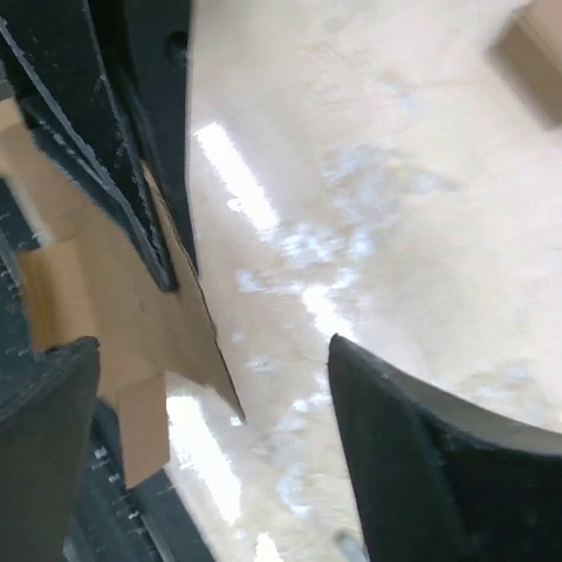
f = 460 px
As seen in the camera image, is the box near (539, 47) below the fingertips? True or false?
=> false
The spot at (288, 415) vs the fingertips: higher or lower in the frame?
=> lower
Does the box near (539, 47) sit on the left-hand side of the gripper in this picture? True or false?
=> false
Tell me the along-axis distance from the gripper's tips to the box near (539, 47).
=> 284 millimetres
